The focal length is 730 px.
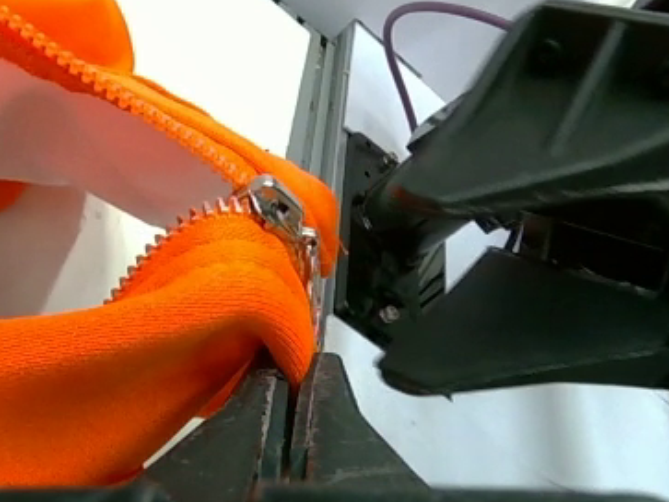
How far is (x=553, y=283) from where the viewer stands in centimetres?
20.0

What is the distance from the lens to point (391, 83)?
2.379 feet

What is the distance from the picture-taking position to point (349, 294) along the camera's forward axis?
0.465m

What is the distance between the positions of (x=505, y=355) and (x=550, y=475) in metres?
0.411

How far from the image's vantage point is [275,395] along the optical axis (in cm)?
11.7

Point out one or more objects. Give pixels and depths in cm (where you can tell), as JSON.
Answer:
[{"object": "small silver metal slider", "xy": [279, 209]}, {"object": "bright orange soft-fabric jacket", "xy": [13, 371], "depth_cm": 12.1}]

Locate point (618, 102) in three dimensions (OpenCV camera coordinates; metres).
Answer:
(0.067, -0.035, 0.172)

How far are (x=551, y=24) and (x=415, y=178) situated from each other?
0.071 m

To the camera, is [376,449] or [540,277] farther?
[540,277]

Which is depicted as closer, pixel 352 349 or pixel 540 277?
pixel 540 277

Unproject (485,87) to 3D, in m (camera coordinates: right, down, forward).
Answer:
(0.035, -0.038, 0.171)

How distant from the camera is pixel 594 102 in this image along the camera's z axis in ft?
0.556

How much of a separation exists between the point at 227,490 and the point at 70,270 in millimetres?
276

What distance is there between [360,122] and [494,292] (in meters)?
0.449

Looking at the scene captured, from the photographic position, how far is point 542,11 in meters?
0.188

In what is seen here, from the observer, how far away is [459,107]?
0.547ft

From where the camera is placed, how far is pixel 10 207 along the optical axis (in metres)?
0.326

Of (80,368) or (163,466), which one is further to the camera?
(80,368)
